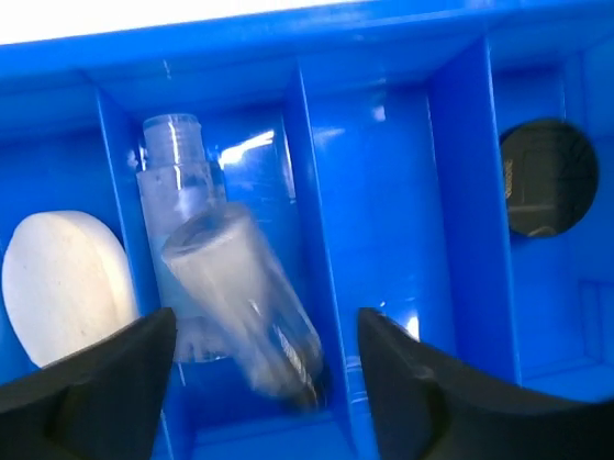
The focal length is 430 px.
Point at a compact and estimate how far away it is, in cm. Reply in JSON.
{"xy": [548, 178], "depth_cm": 22.1}
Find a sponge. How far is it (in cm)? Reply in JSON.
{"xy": [63, 288], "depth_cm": 19.8}
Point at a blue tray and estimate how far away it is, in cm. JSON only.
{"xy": [398, 66], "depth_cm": 20.2}
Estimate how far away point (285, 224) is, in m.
0.24
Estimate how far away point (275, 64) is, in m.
0.17
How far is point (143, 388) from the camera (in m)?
0.12
